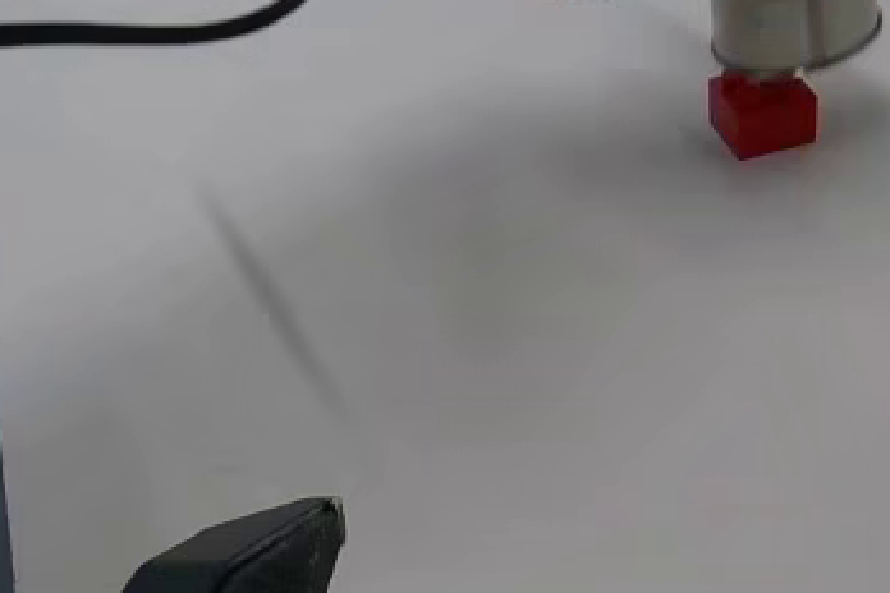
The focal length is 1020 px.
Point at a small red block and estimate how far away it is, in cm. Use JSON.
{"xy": [763, 111], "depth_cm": 36.0}
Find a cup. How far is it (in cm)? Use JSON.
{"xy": [801, 24], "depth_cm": 34.4}
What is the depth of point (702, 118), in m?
0.389
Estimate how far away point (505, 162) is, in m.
0.383
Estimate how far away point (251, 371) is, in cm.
32.4
